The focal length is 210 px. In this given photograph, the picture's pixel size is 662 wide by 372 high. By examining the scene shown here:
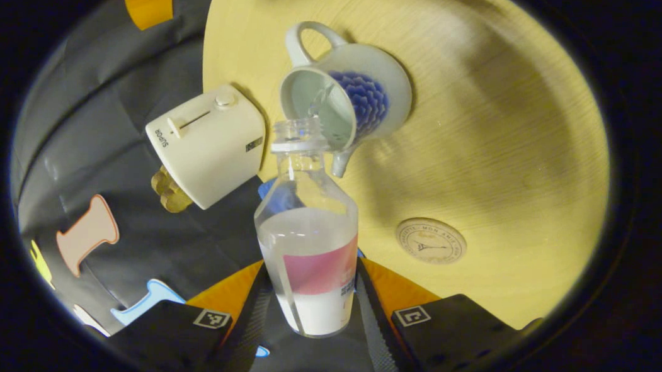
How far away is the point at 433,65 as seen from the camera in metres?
0.11

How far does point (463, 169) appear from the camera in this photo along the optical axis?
146 mm

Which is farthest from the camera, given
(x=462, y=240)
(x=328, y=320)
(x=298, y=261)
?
(x=462, y=240)

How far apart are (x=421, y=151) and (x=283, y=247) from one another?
14.8cm

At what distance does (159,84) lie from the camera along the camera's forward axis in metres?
0.32

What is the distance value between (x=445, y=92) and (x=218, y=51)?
1.381 feet

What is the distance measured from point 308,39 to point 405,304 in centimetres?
26.1

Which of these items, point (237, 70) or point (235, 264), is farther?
point (235, 264)

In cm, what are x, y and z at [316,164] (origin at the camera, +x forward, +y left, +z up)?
(9.9, 0.7, 1.2)

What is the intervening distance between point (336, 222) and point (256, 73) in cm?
29.9

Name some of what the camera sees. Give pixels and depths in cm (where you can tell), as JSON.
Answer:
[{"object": "teapot", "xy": [348, 97]}, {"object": "coaster", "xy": [431, 240], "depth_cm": 22.2}, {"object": "bottle", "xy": [310, 242], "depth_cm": 8.8}, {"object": "table", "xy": [505, 135]}]

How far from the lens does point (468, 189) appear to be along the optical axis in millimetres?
153

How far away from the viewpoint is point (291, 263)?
89mm

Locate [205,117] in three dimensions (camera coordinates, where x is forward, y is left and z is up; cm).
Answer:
(23.2, 17.9, 11.2)

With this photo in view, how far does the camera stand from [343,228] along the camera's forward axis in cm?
9.6

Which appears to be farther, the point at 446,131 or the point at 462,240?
the point at 462,240

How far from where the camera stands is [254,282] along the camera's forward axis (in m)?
0.10

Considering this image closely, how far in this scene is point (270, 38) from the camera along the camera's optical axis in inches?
7.73
